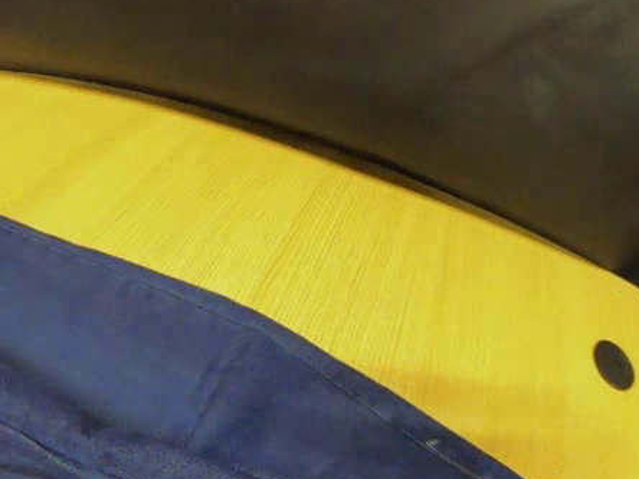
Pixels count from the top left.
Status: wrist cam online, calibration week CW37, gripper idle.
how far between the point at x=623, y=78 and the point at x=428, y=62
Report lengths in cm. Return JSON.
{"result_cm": 16}
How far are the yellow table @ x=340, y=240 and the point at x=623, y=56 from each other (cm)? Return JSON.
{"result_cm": 29}
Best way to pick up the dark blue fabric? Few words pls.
Pinch a fold, lift gently.
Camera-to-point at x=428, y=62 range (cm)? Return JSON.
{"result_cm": 36}
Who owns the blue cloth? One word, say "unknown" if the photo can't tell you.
Unknown
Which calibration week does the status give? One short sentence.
The calibration week is CW37.
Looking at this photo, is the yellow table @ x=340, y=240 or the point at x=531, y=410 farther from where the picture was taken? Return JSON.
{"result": "yellow table @ x=340, y=240"}
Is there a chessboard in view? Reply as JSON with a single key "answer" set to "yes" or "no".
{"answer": "no"}
